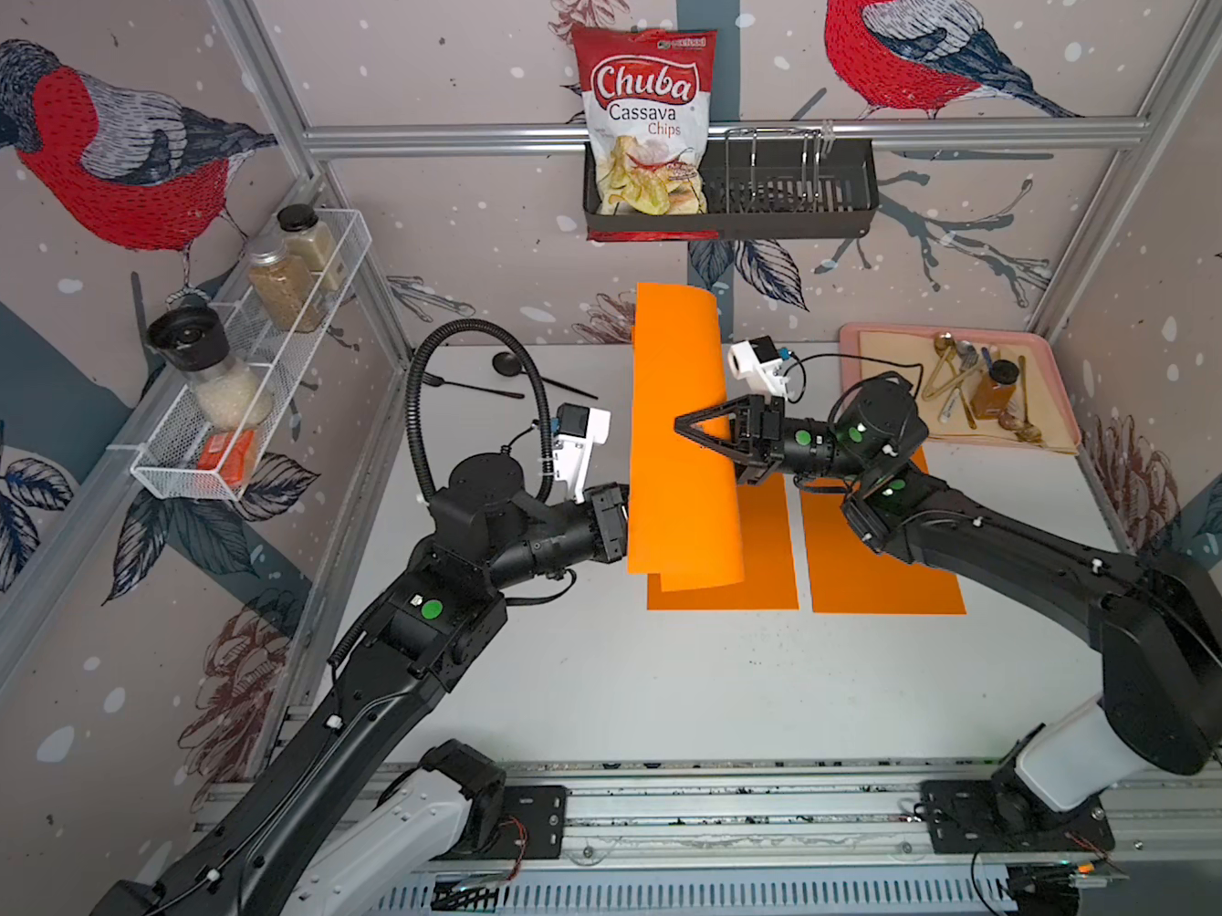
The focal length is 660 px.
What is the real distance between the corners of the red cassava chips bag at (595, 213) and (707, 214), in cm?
15.4
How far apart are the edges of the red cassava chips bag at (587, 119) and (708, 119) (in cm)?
15.7
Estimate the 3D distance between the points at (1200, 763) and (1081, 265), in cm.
86.6
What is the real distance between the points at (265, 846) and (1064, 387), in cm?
121.5
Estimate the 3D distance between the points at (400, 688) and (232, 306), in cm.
55.2
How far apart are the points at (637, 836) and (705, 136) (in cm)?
84.7
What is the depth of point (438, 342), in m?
0.498
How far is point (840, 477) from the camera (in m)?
0.657
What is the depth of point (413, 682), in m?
0.474
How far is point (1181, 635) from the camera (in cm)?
48.8
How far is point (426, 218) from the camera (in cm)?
108.3
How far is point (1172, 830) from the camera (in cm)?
75.3
